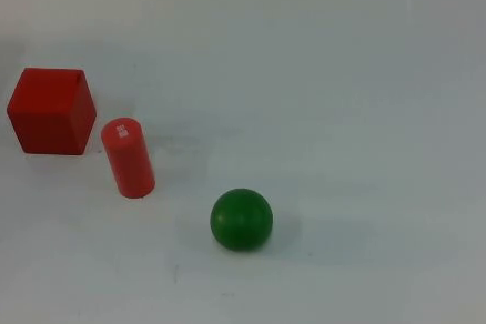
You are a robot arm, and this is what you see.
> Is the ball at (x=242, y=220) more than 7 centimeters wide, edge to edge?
no
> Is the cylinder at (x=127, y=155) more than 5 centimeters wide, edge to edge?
no
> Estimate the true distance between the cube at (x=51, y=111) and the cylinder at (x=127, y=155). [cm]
7.7 centimeters
